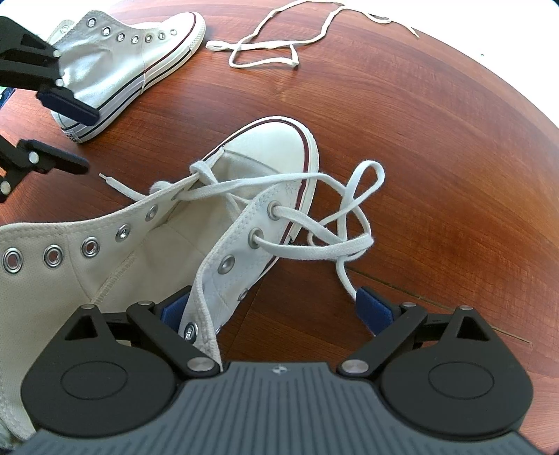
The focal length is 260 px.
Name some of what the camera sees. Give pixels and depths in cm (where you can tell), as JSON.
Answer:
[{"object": "round wooden table", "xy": [436, 157], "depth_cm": 22.6}, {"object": "loose white lace", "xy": [265, 45]}, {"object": "white high-top shoe", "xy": [269, 147], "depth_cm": 16.9}]

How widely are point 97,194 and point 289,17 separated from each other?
0.381 meters

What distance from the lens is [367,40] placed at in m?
0.301

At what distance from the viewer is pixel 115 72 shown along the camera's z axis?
208mm

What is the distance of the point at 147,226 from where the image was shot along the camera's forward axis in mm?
126

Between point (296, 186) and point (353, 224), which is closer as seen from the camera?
point (296, 186)

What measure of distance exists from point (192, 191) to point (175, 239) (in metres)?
0.033

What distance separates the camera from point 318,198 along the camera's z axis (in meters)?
0.207

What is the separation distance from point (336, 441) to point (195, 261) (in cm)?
12.7

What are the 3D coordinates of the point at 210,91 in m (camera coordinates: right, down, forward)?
(-0.072, -0.148, 0.253)

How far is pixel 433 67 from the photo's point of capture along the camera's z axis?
0.945 ft

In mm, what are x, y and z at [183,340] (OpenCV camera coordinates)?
(-26, 32, 66)

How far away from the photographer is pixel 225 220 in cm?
14.0

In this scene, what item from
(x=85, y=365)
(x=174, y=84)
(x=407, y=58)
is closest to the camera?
(x=85, y=365)

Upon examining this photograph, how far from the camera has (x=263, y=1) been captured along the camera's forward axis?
1.156ft

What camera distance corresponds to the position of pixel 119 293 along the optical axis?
118 mm

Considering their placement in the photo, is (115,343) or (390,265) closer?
(115,343)

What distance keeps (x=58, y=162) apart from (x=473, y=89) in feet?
1.673
